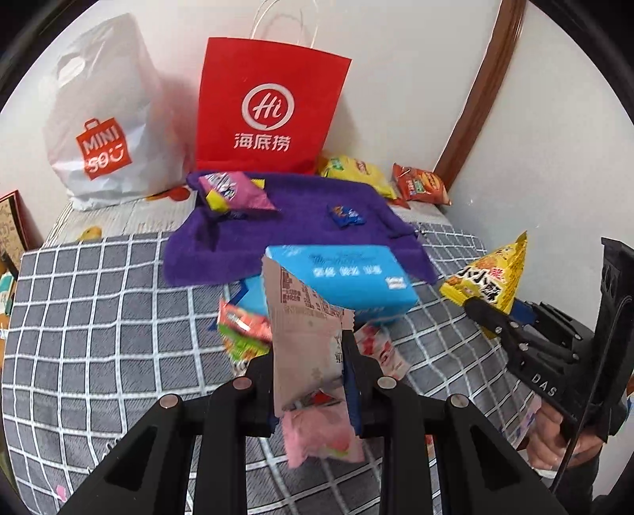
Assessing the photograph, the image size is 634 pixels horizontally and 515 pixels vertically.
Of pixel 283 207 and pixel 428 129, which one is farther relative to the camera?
pixel 428 129

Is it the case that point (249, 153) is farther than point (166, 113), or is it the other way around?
point (249, 153)

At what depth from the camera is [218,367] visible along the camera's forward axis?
0.662ft

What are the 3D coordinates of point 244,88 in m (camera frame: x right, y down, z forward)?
(-0.104, -0.285, 0.279)

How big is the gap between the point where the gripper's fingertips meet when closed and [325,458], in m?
0.128

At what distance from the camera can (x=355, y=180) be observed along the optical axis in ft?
1.545

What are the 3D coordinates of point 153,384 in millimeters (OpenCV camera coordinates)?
(-143, 98, 169)

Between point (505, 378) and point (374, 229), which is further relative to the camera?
point (374, 229)

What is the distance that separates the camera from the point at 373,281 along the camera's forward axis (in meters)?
0.245

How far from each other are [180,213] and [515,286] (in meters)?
0.422

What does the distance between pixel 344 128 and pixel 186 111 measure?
1.151 ft

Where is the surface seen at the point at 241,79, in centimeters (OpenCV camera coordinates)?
(-10.7, -29.3, 26.6)

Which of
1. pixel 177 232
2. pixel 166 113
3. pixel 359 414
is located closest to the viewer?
pixel 359 414

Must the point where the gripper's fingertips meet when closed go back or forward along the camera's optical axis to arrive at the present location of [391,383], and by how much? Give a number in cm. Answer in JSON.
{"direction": "back", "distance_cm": 5.4}

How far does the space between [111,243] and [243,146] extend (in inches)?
10.22

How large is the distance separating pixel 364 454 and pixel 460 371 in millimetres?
169

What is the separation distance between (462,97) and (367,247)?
64.0cm

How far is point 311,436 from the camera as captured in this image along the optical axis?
6.27 inches

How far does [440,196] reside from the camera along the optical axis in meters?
0.601

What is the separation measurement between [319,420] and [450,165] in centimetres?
77.0

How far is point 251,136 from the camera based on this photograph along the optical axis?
351 mm

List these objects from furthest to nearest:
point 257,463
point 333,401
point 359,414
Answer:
point 333,401 > point 257,463 > point 359,414

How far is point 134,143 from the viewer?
0.243 metres

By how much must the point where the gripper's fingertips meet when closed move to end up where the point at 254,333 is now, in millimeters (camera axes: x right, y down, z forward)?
(-49, 15, 70)

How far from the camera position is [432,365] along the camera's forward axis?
257 millimetres

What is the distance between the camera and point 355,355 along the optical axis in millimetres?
97

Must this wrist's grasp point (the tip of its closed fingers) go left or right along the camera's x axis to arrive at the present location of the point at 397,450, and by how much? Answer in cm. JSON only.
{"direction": "right", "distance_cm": 2.2}
